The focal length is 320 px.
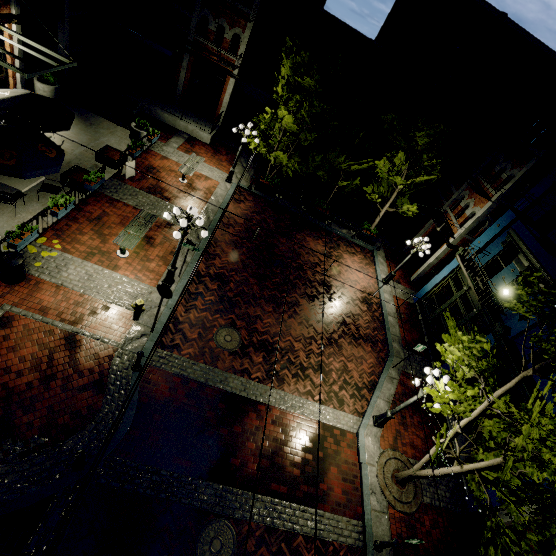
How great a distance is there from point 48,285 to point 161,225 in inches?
197

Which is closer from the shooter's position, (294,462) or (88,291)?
(294,462)

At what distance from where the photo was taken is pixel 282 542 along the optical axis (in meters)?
8.66

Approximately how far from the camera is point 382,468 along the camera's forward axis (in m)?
11.0

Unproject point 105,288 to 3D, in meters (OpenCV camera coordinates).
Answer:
(-5.80, 0.32, 11.11)

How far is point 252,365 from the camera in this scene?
11661 mm

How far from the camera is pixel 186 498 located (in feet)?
27.7

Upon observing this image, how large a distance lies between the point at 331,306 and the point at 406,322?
183 inches

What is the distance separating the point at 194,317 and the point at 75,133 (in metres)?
11.5

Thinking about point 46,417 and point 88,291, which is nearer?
point 46,417

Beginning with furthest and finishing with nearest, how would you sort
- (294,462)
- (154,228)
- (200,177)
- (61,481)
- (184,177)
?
(200,177) → (184,177) → (154,228) → (294,462) → (61,481)

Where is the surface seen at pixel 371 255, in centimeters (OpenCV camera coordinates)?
(607, -150, 2039)

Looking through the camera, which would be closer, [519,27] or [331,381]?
[331,381]

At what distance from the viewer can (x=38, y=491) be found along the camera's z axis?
745 cm

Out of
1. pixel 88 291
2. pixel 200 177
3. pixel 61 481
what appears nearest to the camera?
pixel 61 481

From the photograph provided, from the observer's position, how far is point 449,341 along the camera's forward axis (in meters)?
7.81

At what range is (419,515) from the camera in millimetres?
10479

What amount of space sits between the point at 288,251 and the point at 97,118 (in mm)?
12580

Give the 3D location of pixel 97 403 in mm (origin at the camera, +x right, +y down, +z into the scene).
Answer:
(-4820, 3336, 8978)

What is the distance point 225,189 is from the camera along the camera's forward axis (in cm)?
1805

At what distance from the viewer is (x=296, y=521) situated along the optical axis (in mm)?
9084

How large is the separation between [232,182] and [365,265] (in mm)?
9414

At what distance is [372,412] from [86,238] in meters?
12.6
